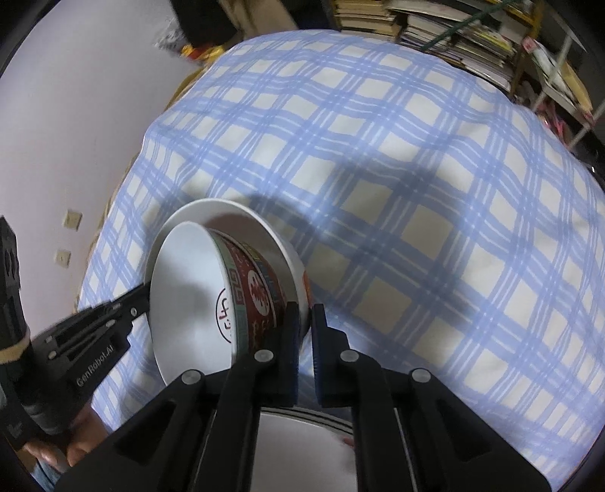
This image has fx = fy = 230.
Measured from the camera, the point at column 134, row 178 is 0.27 m away.
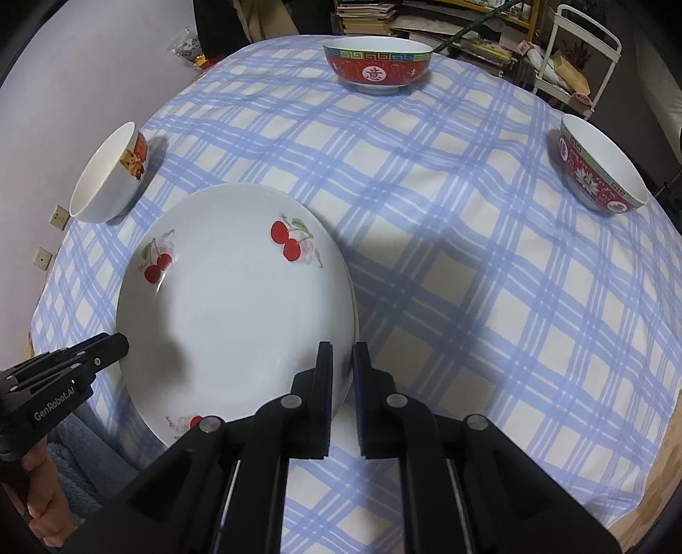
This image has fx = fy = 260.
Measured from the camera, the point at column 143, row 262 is 0.16 m away.
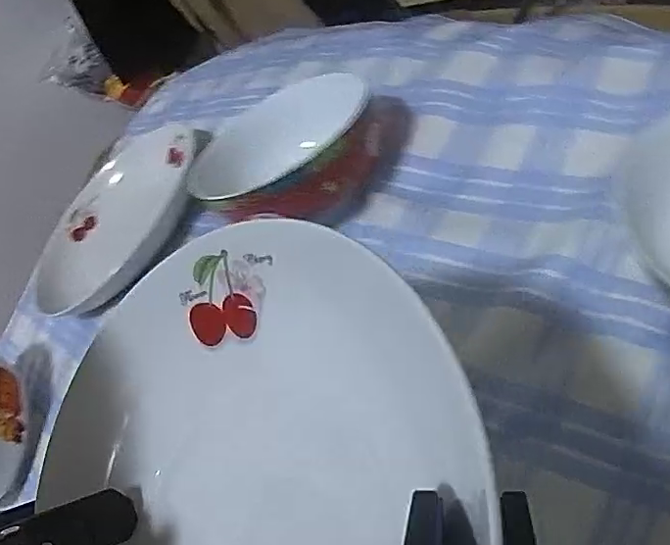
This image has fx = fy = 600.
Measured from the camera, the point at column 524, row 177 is 0.29 m away.
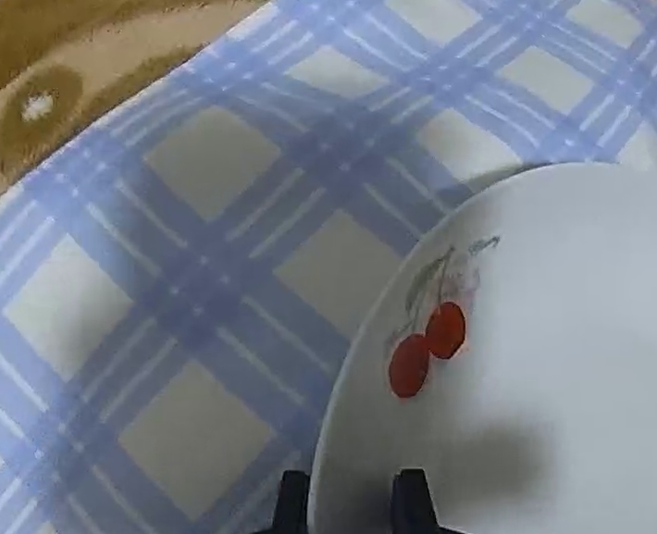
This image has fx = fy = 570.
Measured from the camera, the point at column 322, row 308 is 0.14 m away.
